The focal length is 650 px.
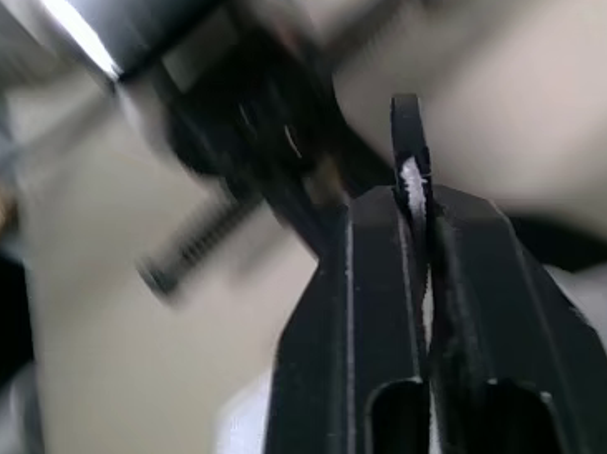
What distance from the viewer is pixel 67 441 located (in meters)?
0.242

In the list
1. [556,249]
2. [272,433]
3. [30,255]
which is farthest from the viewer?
[30,255]

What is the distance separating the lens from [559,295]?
0.070 m

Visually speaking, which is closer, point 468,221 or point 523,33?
point 468,221

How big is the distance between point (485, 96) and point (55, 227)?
20.4 centimetres

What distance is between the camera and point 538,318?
0.220 ft

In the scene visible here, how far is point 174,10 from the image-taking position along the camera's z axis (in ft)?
0.417

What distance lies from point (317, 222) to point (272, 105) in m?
0.035

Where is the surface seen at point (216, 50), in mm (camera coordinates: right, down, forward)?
(-23, -46, 169)

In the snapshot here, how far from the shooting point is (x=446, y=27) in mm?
229

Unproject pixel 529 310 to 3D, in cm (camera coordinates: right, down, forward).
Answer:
(2.4, 0.9, 6.8)

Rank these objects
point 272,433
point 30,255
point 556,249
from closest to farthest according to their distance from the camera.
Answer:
point 272,433 → point 556,249 → point 30,255

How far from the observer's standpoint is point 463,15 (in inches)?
8.97

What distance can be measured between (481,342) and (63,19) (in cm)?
10.4

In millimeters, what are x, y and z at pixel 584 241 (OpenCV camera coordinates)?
(73, 4, 163)

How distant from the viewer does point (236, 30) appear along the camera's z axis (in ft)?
0.556

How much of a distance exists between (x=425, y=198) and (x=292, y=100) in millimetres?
91

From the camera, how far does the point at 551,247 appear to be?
0.543 ft

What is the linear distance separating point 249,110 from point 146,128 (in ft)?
0.109

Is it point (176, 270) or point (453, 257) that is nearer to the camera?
point (453, 257)

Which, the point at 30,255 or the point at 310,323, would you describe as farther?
the point at 30,255

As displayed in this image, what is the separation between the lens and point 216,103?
0.559 ft
